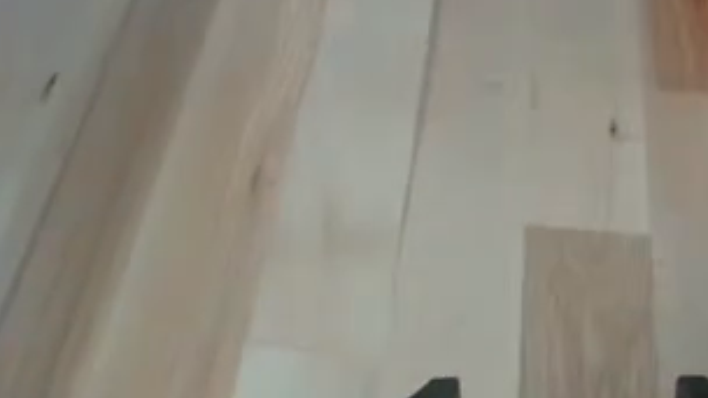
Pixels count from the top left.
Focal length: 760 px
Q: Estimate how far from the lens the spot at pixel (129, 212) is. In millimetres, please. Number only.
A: 280
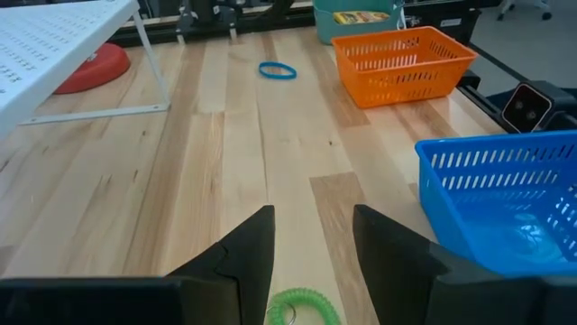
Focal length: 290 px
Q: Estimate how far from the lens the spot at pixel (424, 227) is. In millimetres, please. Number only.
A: 242
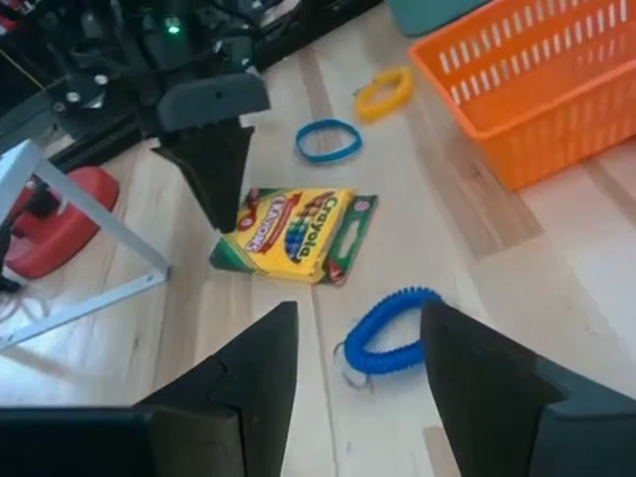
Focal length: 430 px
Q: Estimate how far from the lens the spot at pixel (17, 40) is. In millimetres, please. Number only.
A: 3499
